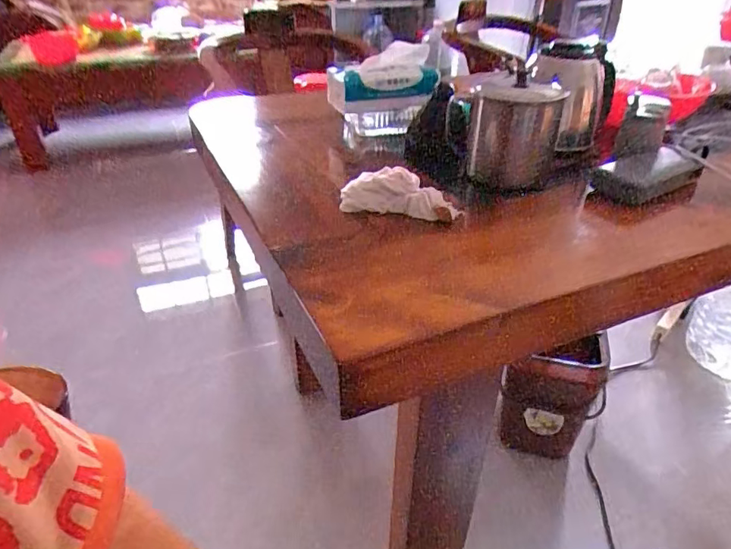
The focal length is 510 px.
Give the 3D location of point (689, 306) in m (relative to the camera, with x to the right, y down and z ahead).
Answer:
(0.983, 0.098, 1.558)

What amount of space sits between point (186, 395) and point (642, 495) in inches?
45.72

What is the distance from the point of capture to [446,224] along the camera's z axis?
1.949 feet

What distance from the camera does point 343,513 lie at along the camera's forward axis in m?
1.209

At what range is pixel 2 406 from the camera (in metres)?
0.245

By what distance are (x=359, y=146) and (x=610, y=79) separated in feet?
1.272

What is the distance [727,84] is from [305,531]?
1312 millimetres

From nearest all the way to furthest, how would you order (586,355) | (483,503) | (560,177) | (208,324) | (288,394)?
(560,177), (586,355), (483,503), (288,394), (208,324)

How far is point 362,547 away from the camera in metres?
1.152

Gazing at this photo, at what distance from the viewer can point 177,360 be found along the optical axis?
1514 millimetres

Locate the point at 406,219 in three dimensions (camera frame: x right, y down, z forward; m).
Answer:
(0.049, -0.066, 0.613)

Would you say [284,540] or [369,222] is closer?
[369,222]

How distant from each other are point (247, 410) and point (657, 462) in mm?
1037

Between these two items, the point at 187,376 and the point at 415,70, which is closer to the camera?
the point at 415,70

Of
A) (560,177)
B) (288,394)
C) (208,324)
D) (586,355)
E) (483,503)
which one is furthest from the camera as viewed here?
(208,324)

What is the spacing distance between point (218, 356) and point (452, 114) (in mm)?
1030

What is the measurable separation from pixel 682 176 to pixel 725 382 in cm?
108.1

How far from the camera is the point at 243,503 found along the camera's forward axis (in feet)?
4.085

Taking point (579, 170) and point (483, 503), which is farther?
point (483, 503)

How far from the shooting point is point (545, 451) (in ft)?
3.769

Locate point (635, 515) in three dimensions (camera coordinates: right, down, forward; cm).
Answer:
(58.4, 52.0, 111.0)

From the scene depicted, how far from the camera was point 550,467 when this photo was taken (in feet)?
3.796

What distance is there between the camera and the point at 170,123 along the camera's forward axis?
2.704 meters
